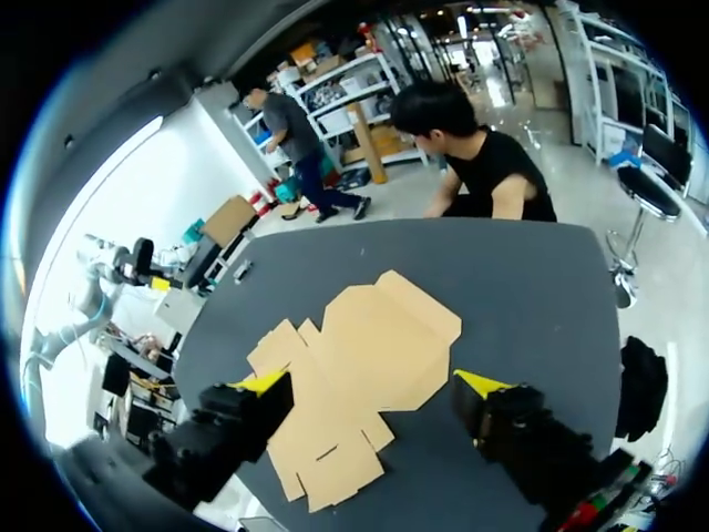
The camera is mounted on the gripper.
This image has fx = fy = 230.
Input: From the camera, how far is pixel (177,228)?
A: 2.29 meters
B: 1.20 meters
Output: A
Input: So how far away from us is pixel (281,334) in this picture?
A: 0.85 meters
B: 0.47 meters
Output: B
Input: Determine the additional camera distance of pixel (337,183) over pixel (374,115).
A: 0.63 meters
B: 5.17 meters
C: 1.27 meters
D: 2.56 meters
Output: A
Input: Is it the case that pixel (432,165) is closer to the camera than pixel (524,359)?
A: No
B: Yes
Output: A
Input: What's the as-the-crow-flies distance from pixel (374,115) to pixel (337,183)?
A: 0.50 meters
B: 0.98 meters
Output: B
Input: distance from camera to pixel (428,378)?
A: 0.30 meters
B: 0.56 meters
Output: A
